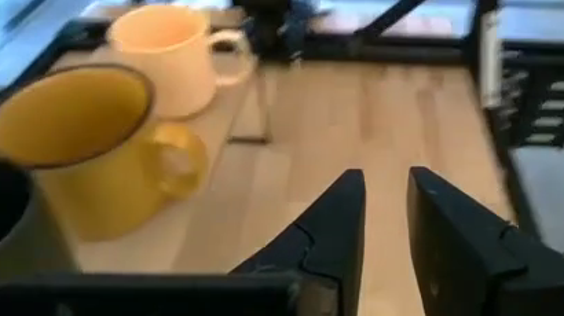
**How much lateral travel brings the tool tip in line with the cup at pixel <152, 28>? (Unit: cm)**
left 21.4cm

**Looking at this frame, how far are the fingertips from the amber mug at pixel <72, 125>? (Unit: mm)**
356mm

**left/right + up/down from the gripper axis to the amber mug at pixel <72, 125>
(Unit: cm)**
left 24.1cm, then down 8.0cm

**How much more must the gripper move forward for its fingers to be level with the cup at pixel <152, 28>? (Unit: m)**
0.369m

